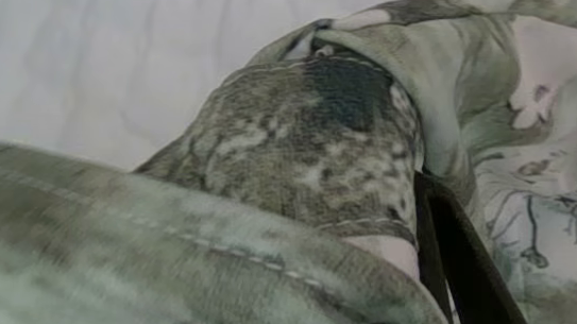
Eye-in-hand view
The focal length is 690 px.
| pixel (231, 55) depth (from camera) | 18.0 inches. |
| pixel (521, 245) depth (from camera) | 11.0 inches. |
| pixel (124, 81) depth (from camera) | 20.6 inches. |
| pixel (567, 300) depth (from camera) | 10.8 inches. |
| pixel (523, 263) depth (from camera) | 10.9 inches. |
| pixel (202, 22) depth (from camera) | 18.7 inches. |
